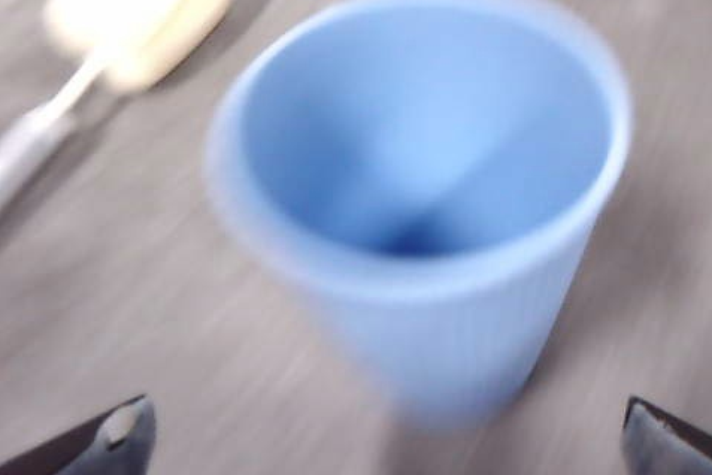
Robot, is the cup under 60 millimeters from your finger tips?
No

